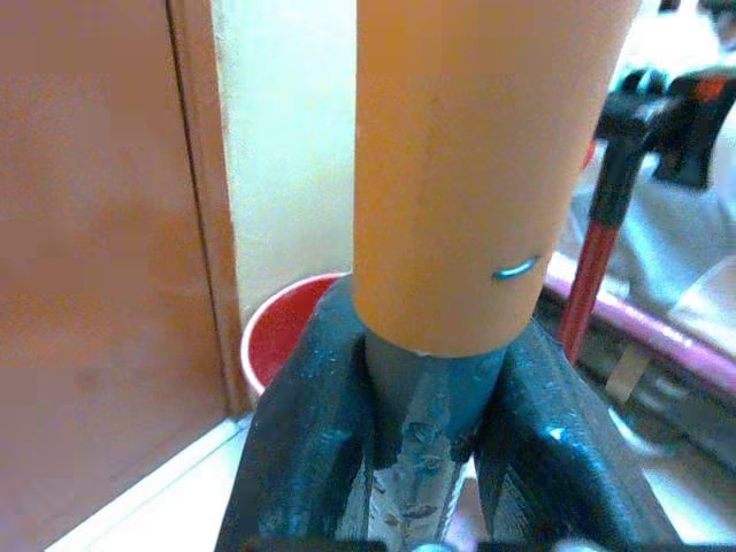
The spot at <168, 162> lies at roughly 0.549 metres from the camera.
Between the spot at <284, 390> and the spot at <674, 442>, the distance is 0.987 metres.
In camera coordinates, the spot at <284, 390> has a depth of 0.064 metres.
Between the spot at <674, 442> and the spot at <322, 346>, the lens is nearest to the spot at <322, 346>.
